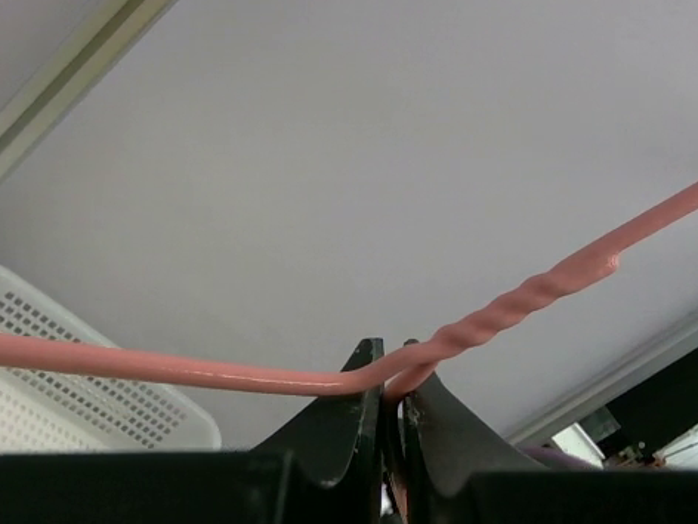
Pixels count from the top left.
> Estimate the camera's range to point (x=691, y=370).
Approx. 83.5cm.
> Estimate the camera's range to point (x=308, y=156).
Approx. 64.7cm.
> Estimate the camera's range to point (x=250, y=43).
Approx. 59.2cm.
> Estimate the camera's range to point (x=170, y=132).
Approx. 62.9cm.
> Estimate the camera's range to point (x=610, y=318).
Approx. 78.0cm.
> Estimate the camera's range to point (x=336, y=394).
Approx. 10.5cm.
